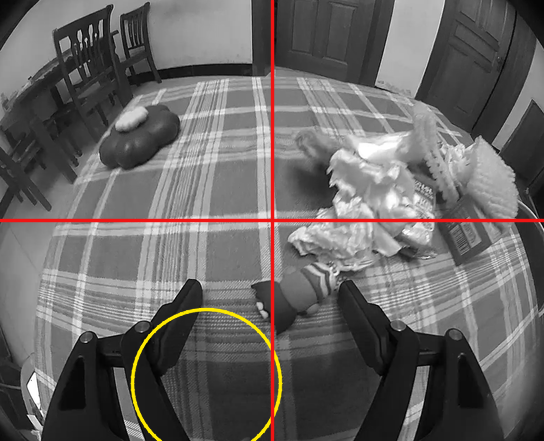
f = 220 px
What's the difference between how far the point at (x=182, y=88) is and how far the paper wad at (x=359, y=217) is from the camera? 6.7 in
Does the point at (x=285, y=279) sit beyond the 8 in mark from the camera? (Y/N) N
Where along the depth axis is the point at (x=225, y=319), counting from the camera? 4.5 in
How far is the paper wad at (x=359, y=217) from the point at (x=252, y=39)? 72.1 in
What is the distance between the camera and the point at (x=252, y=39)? 49.3 in
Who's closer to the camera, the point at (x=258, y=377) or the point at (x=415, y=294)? the point at (x=258, y=377)
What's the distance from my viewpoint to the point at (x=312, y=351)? 4.1 in
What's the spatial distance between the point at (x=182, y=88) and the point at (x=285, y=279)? 12.9 in
